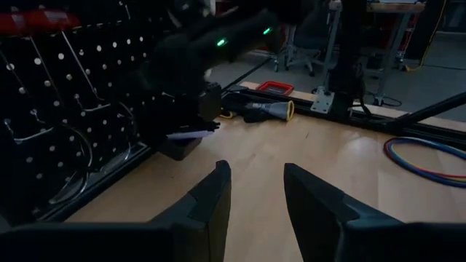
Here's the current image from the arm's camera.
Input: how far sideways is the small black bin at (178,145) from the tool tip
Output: left: 111 mm
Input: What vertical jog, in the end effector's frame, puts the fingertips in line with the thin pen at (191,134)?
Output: down: 97 mm
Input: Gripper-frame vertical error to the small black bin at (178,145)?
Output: down: 111 mm
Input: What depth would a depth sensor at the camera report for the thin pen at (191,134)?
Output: 441 mm
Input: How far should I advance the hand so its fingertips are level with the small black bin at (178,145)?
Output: 294 mm
